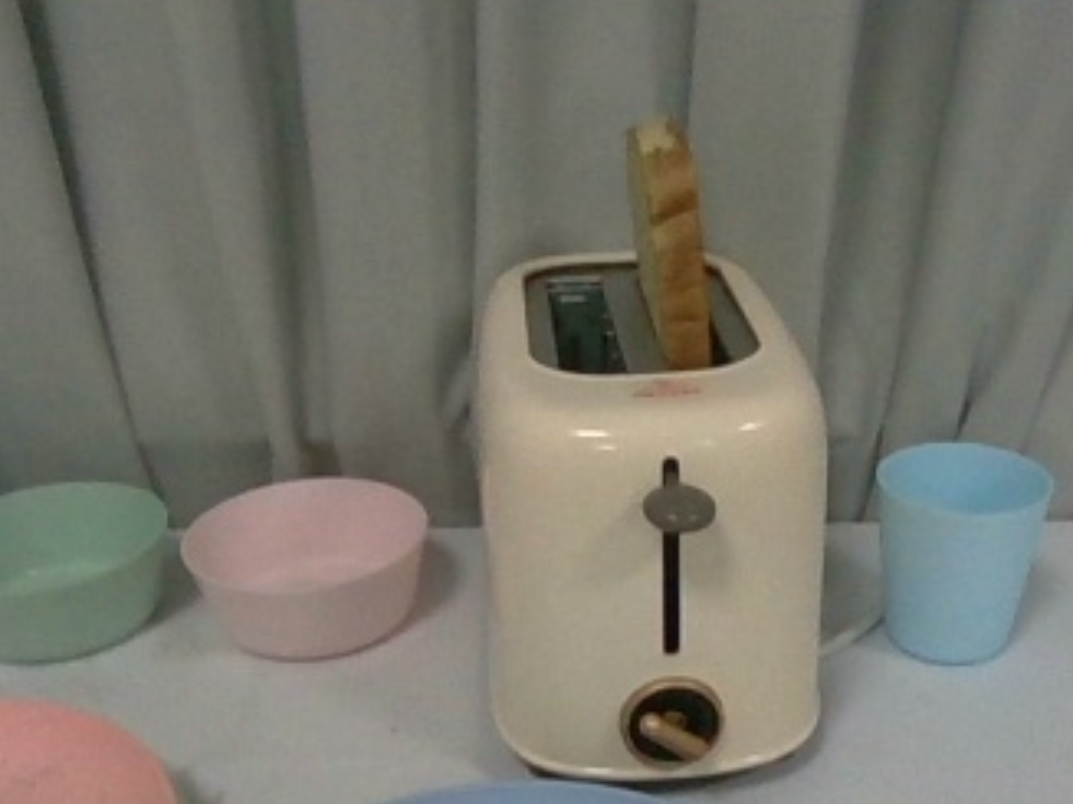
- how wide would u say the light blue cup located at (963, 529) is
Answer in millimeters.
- 65 mm.
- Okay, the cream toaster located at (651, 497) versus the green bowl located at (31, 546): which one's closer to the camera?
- The cream toaster.
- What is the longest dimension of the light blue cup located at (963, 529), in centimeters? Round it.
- 10 cm.
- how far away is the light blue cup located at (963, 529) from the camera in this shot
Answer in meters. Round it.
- 0.56 m.
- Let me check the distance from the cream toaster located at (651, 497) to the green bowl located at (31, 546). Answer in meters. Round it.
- 0.38 m.
